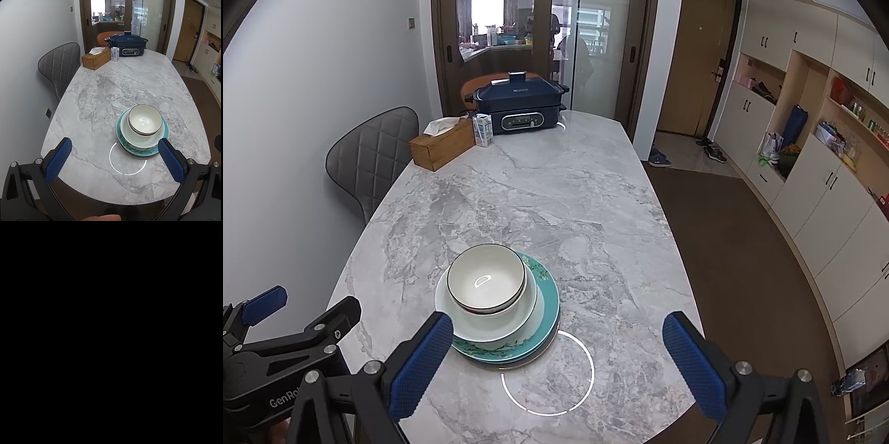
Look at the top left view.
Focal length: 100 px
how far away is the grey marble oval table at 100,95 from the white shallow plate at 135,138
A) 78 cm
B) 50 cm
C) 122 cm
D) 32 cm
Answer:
D
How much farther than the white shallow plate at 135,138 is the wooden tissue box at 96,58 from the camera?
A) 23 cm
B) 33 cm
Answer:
B
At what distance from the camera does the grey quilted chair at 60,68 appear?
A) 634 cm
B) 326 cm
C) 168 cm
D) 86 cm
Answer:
D
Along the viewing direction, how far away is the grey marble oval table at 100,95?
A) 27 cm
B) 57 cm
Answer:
B
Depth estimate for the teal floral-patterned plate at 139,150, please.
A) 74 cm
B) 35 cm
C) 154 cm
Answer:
B
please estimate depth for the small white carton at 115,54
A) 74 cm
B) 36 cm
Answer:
A
